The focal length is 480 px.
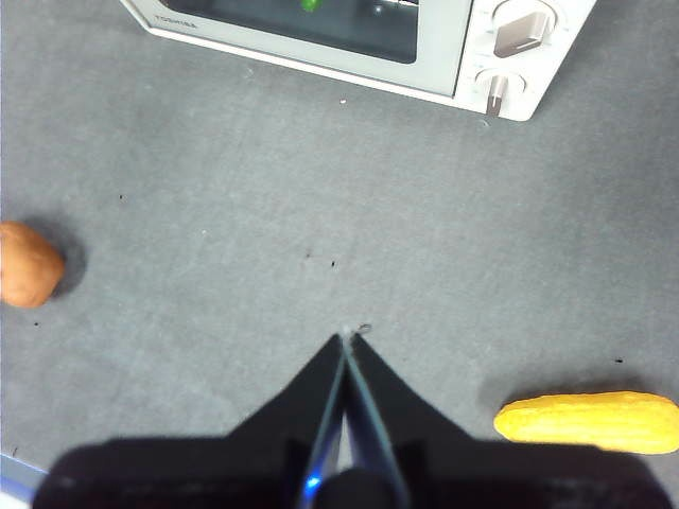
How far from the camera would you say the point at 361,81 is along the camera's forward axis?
1.406 ft

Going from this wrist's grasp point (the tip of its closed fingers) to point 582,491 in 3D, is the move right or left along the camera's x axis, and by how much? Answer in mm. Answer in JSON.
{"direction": "right", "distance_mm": 26}

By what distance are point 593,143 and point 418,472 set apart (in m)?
0.437

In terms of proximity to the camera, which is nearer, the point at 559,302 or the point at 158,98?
the point at 559,302

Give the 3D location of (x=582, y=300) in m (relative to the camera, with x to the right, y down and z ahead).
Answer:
(0.197, 0.040, 0.404)

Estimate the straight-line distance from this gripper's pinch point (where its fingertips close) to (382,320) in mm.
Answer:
290

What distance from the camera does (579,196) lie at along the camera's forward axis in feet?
1.373

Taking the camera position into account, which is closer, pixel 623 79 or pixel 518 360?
pixel 518 360

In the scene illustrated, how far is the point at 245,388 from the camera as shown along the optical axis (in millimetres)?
423

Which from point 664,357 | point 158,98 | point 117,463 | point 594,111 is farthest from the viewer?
point 158,98

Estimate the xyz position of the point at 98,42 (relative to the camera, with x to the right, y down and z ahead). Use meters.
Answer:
(-0.257, -0.216, 0.493)

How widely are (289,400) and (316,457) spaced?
0.013 meters

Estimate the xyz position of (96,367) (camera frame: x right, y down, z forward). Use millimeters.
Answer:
(-230, 105, 439)

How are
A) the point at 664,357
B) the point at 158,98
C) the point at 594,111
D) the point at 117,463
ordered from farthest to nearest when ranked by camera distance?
the point at 158,98
the point at 594,111
the point at 664,357
the point at 117,463

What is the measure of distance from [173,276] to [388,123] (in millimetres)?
246

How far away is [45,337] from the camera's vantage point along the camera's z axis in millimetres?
448

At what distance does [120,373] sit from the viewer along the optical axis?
436 millimetres

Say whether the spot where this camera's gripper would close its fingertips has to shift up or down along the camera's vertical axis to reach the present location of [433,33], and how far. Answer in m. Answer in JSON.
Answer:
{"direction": "up", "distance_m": 0.178}

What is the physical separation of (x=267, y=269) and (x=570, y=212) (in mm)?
272

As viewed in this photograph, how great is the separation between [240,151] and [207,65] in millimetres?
98

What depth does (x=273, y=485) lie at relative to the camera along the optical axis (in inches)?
2.08

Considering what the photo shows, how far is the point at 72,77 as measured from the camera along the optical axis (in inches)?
19.25

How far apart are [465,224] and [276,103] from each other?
21.4 centimetres

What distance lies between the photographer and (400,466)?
71mm

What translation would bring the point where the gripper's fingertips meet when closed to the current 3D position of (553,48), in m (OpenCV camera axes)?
(0.130, -0.156, 0.172)

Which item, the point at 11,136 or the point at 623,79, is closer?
the point at 623,79

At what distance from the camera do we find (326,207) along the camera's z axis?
44.2 cm
